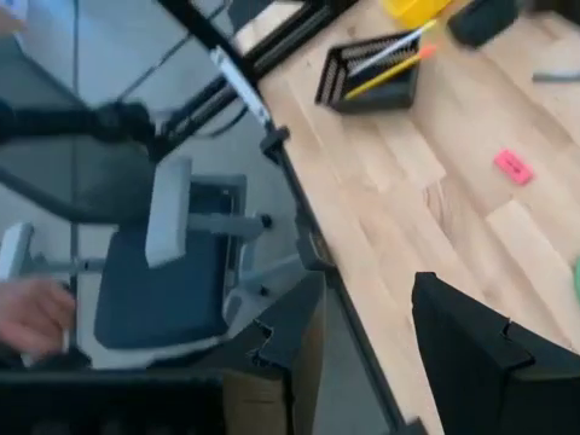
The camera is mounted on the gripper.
Along the approach axis only, how far from the fingertips to the pink eraser located at 506,161? Round it. Reply in plain English.
Answer: Along where the gripper points, the separation between its tips and the pink eraser located at 506,161 is 39 cm.
Estimate the left/right move needed to align the gripper with the pink eraser located at 506,161. Round it. Reply in plain English.
Answer: I need to move sideways to line up with the pink eraser located at 506,161, and the move is 20 cm to the right.
